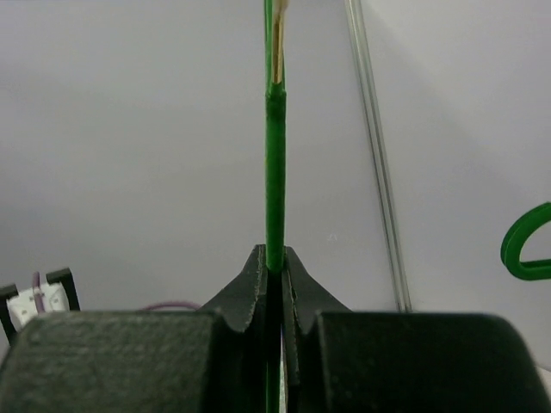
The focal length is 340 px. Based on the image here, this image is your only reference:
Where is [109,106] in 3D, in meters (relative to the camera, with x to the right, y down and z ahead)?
(-0.354, -0.218, 0.700)

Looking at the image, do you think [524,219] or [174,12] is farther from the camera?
[174,12]

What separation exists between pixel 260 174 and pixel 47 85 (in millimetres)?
473

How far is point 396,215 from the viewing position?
0.96 m

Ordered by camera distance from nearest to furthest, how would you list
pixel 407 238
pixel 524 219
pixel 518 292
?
pixel 524 219 < pixel 518 292 < pixel 407 238

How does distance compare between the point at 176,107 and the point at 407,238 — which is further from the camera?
the point at 407,238

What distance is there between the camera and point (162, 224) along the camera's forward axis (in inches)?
29.69

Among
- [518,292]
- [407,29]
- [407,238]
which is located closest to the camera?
[518,292]

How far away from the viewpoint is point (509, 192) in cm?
64.2

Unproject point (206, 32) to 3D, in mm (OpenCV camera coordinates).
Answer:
(-165, -405, 761)

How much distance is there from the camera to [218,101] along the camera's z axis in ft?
2.56

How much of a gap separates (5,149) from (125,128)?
0.719 feet

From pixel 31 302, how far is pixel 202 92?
1.754ft

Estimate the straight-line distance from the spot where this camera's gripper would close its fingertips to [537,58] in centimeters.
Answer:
63.9

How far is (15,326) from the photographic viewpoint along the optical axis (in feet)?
1.40

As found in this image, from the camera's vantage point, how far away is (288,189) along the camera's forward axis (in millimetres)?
861

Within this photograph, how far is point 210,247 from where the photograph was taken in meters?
0.80

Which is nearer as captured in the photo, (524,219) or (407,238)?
(524,219)

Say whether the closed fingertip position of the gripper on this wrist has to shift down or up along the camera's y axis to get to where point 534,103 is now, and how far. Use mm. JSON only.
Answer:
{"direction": "up", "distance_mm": 200}

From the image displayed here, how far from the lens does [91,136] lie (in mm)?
692

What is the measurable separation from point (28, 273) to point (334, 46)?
879 millimetres

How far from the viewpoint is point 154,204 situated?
0.74 meters

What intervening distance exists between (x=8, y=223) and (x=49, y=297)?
32.0cm

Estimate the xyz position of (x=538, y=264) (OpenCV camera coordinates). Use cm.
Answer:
(25.5, 5.3, 32.7)

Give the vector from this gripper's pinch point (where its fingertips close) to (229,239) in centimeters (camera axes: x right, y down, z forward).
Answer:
(-11.7, 5.1, 66.3)

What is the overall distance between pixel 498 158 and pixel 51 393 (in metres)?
0.77

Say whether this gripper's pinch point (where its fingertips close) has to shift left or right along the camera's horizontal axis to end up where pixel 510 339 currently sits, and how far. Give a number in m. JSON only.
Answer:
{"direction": "right", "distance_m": 0.024}
